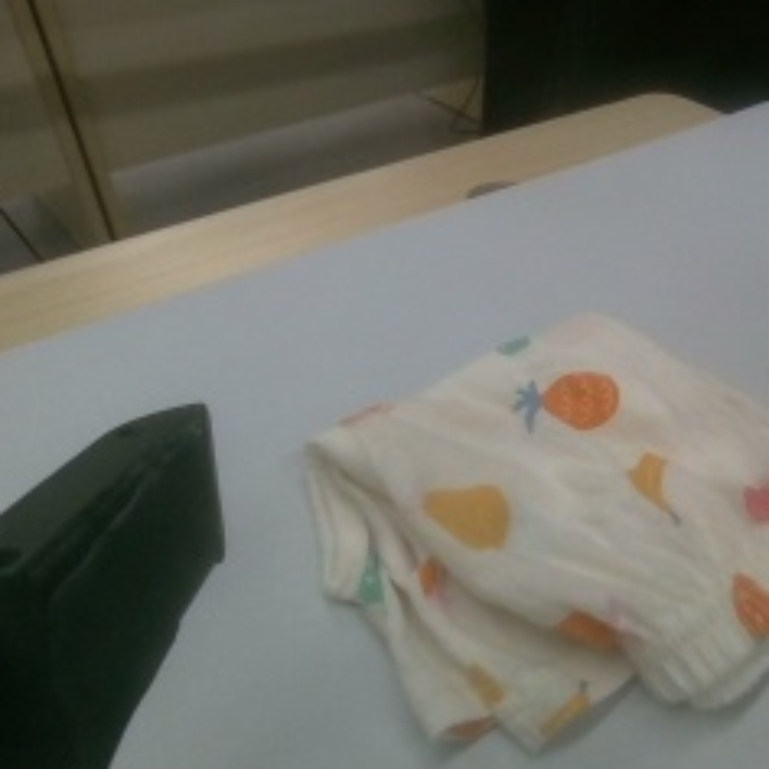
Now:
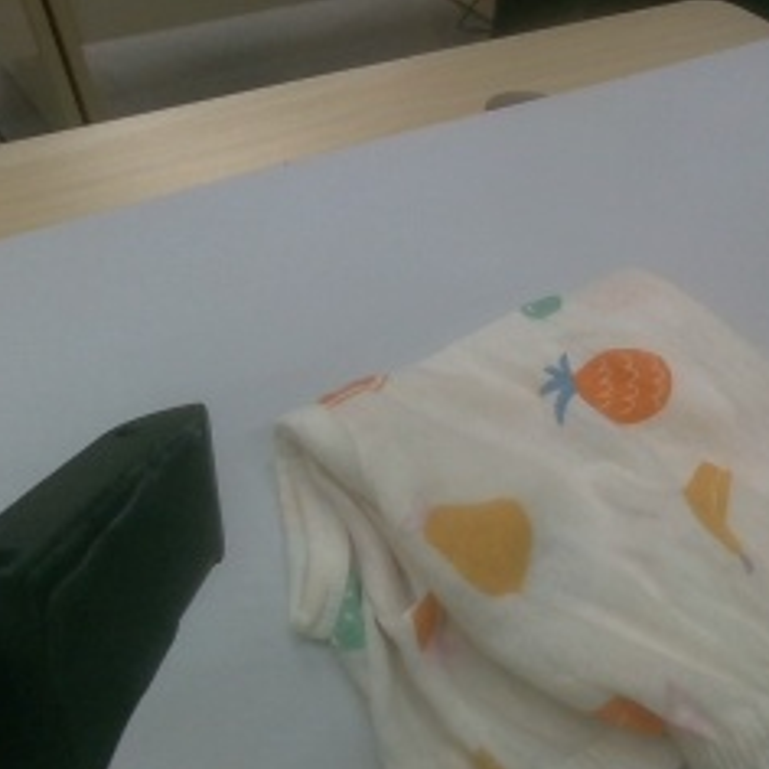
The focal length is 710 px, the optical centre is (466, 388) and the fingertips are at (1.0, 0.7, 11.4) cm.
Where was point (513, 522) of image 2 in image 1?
[493, 501]
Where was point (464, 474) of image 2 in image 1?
[454, 467]
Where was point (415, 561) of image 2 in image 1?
[418, 531]
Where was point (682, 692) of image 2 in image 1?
[621, 604]
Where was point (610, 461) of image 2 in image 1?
[570, 455]
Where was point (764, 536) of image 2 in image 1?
[691, 500]
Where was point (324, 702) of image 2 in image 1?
[352, 644]
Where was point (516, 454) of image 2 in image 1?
[495, 455]
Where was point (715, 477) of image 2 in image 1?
[653, 462]
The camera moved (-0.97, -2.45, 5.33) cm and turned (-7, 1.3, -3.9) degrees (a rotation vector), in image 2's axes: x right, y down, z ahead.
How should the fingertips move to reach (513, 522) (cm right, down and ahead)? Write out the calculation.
Match in image 1: (493, 501)
Lens distortion: small
With the camera's turn undone = (493, 501) rotated by (7, -1.3, 3.9) degrees = (472, 414)
Parallax in y = 414 - 522 = -108 px
Pixels from centre = 414 - 388 = 26 px
Depth = (focal length · move down - pixels from centre · move ahead) / parallax = (710 · (-2.45) - 26 · 5.33) / (-108) = (-1739.5 - 138.58) / (-108) = -1878.08 / (-108) = 17.4 cm
Right of the camera = (x - centre x) · depth / focal length = (513 - 466) · 17.4 / 710 = 1.2 cm
Down from the camera = (y - centre y) · depth / focal length = (522 - 388) · 17.4 / 710 = 3.3 cm
From the fingertips = (right, down, depth) - fingertips = (1.2, 3.3, 17.4) - (1.0, 0.7, 11.4) = (0.2, 2.6, 6.0) cm
Between the fingers? no
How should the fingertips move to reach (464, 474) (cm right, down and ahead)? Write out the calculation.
Match in image 1: (454, 467)
Lens distortion: small
With the camera's turn undone = (454, 467) rotated by (7, -1.3, 3.9) degrees = (436, 378)
Parallax in y = 378 - 474 = -96 px
Pixels from centre = 378 - 388 = -10 px
Depth = (focal length · move down - pixels from centre · move ahead) / parallax = (710 · (-2.45) - (-10) · 5.33) / (-96) = (-1739.5 - (-53.3)) / (-96) = -1686.2 / (-96) = 17.6 cm
Right of the camera = (x - centre x) · depth / focal length = (464 - 466) · 17.6 / 710 = 0.0 cm
Down from the camera = (y - centre y) · depth / focal length = (474 - 388) · 17.6 / 710 = 2.1 cm
From the fingertips = (right, down, depth) - fingertips = (0.0, 2.1, 17.6) - (1.0, 0.7, 11.4) = (-1.0, 1.4, 6.2) cm
Between the fingers? no
